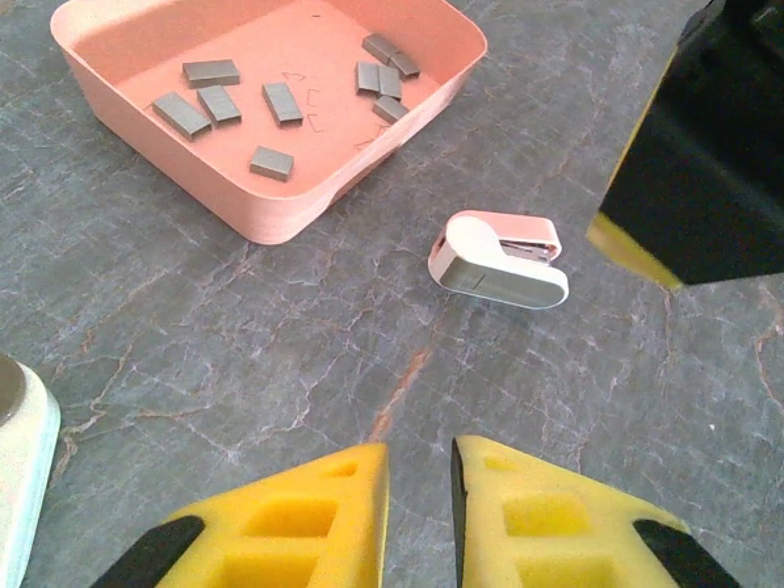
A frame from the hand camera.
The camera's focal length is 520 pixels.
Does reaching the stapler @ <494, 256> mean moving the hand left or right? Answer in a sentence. To reach the stapler @ <494, 256>, the hand has to go right.
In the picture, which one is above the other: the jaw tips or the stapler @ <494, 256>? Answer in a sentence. The stapler @ <494, 256> appears above the jaw tips in the picture.
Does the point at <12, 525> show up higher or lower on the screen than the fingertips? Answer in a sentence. The point at <12, 525> is lower in the 2D image.
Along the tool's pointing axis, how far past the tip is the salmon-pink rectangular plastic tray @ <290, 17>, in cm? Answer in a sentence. For the fingertips to be even with the salmon-pink rectangular plastic tray @ <290, 17>, the arm must advance 27.7cm.
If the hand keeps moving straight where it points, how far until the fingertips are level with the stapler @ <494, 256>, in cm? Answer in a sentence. Measured along the approach axis, the fingertips are short of the stapler @ <494, 256> by 13.6cm.
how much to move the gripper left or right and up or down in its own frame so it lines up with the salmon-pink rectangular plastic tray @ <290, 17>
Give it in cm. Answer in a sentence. The in-plane displacement from the gripper axis to the salmon-pink rectangular plastic tray @ <290, 17> amounts to 8.0cm left and 7.6cm up.
